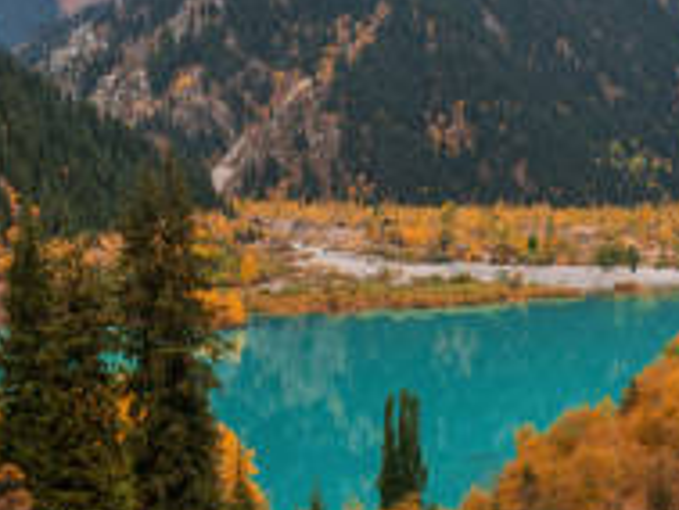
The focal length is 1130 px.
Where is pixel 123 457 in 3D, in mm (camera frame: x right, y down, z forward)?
(-6772, 6511, 38858)

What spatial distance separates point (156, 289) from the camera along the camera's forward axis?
37.7 m

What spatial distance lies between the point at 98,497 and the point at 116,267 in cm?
753

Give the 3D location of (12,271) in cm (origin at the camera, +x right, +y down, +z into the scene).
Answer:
(-1078, 42, 4031)

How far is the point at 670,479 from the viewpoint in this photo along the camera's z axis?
67228mm

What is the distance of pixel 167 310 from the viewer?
37.5m

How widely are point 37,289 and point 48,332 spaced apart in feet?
4.92

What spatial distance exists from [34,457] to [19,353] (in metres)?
3.51

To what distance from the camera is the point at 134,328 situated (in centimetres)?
3807

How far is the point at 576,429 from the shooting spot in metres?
74.1

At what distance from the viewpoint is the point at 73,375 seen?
39715mm

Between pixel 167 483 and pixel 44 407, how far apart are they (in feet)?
15.7

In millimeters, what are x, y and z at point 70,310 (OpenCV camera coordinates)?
(-8825, 1762, 40021)

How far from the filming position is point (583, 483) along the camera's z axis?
65662 millimetres

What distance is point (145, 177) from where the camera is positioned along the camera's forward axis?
120 feet

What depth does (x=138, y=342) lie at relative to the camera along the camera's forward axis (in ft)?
126
